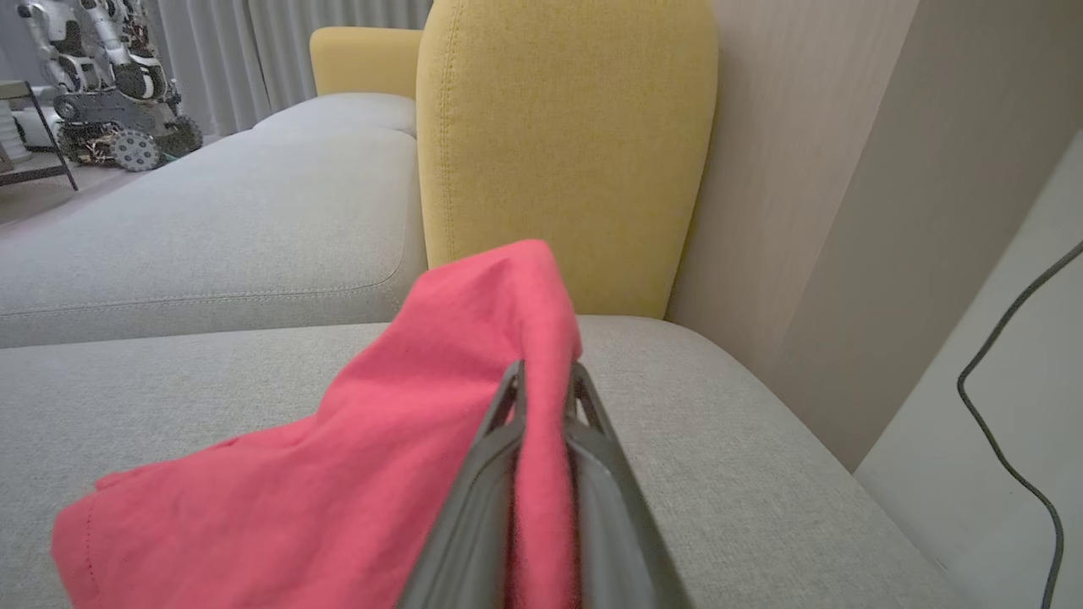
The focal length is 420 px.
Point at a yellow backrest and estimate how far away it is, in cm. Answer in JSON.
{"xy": [565, 83], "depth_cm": 37.5}
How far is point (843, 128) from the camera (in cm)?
31.7
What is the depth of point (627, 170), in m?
0.429
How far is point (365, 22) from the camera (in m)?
2.736
